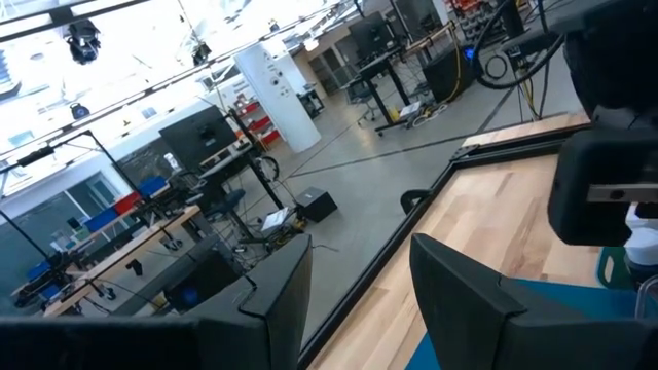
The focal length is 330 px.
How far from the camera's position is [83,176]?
423.3cm

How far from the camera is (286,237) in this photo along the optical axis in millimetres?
3462

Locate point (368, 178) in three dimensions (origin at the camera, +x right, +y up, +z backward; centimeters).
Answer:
(42.1, 11.3, -385.0)

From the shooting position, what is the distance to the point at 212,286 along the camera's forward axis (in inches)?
105.74

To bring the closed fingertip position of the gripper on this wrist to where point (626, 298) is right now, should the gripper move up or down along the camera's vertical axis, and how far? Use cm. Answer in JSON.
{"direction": "down", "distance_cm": 8.2}

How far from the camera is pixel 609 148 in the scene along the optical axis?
16.1cm

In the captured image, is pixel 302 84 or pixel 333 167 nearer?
pixel 333 167

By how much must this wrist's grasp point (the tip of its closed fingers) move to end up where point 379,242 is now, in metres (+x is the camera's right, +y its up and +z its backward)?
(0.354, -0.392, -2.435)

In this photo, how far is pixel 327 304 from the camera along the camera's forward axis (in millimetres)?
2217

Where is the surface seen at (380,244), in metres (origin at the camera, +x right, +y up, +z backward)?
(0.369, -0.423, -2.522)

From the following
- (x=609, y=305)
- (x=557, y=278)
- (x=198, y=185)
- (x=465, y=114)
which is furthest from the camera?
(x=465, y=114)

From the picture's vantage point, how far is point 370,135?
17.503 feet

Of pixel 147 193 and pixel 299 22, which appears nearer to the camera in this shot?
pixel 147 193

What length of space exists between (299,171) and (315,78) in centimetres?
187.4

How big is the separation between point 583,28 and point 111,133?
18.069 feet

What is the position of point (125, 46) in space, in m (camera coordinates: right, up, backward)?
(-2.717, 1.864, -4.349)

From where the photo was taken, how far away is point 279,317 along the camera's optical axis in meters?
0.066

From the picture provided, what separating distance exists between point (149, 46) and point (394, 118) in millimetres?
3673

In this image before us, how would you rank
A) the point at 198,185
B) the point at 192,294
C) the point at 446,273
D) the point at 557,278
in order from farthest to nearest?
the point at 198,185
the point at 192,294
the point at 557,278
the point at 446,273

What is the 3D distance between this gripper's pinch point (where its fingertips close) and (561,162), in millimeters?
138

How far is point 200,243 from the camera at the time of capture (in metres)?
2.884

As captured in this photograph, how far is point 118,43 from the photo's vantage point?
4245mm

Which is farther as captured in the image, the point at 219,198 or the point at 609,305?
the point at 219,198

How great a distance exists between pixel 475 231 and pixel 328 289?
6.254ft

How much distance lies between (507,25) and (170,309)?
302.4 cm

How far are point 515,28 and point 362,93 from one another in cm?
461.3

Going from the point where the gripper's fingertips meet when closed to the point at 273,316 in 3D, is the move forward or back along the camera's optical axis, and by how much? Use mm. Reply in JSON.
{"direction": "back", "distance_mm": 47}
